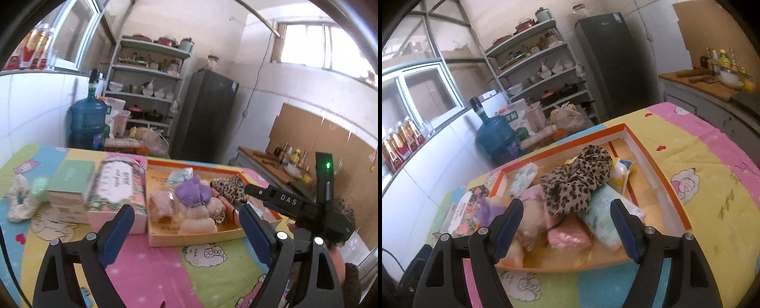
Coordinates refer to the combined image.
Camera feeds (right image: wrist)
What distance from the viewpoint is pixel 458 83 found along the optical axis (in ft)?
3.18

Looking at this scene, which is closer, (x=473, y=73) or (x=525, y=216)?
(x=525, y=216)

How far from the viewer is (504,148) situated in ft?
3.09

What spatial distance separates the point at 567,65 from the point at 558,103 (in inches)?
20.72

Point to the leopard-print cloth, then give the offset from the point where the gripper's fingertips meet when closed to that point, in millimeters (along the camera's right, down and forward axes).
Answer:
(578, 180), offset (11, -16, 32)

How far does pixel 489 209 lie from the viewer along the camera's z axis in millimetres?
156

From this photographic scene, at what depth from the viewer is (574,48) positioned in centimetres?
157.2

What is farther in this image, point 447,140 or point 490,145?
point 490,145

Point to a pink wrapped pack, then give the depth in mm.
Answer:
[569, 237], 140 mm

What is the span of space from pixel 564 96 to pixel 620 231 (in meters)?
1.93

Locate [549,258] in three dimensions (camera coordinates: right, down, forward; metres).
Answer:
(-0.023, 0.122, 0.154)

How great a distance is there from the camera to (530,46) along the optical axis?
1529 mm

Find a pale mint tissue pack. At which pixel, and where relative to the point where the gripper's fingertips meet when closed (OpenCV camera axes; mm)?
(604,213), offset (37, 17, 14)

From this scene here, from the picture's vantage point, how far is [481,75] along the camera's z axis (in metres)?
1.42

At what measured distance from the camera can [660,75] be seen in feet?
2.39

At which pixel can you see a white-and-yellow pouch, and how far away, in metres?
[620,172], 0.179 metres

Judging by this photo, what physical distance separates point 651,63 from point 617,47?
49.3 cm

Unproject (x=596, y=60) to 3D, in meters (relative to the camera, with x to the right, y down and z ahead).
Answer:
(0.325, -1.145, 1.327)

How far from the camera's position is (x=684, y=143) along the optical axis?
7.61 inches

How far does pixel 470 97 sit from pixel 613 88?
1.59 metres
